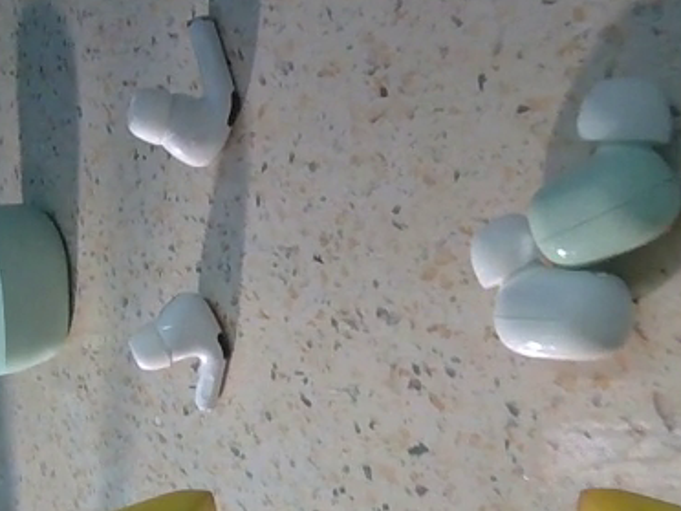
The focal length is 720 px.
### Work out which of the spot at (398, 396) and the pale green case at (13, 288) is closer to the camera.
The spot at (398, 396)

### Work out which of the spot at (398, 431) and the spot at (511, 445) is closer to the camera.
The spot at (511, 445)

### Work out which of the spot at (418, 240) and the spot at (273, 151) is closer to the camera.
The spot at (418, 240)

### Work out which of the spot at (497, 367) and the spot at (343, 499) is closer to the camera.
The spot at (497, 367)

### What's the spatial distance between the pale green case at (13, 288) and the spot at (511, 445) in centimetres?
Around 17.1 centimetres

